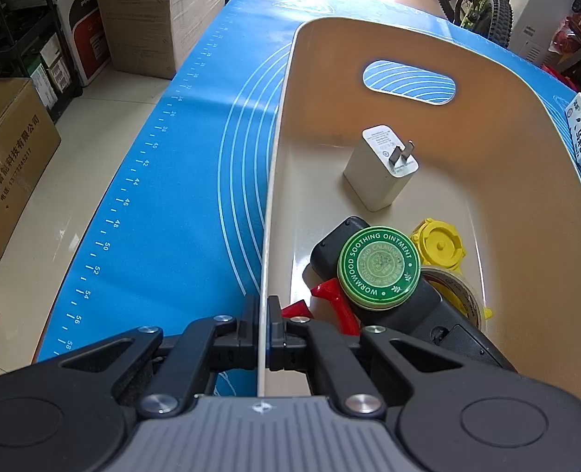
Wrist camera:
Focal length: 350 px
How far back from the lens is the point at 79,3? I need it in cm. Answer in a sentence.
The camera is separated from the point at 79,3 by 66.3 cm.
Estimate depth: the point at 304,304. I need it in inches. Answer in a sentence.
The distance between the lens and the point at 304,304 is 8.8 in.
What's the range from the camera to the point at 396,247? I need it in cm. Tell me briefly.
The point at 396,247 sits 19.7 cm from the camera.
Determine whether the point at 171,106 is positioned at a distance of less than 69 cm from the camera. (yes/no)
Yes.
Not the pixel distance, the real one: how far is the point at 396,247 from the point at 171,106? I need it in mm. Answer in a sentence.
The segment joining the point at 396,247 and the point at 171,106 has a length of 240 mm.
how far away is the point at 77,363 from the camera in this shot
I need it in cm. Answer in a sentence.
The camera is separated from the point at 77,363 by 6.8 cm.
